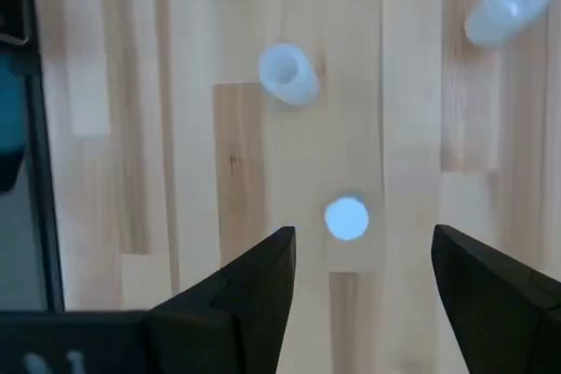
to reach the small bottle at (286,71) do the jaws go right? no
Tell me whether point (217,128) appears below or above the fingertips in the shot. In the shot, point (217,128) is above the fingertips.
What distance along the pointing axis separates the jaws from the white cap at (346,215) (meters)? About 0.101 m along the axis.
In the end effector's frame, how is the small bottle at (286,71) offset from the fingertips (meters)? Shift 0.038 m to the left, 0.043 m up and 0.131 m forward.
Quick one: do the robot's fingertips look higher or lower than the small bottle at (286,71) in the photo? In the photo, the robot's fingertips appear lower than the small bottle at (286,71).
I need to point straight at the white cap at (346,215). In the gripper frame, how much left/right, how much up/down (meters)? The sideways and vertical offset from the gripper's axis to the white cap at (346,215) is 0.002 m to the left and 0.040 m down.
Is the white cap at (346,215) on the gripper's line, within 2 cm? no
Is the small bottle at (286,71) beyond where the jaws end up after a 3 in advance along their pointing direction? yes
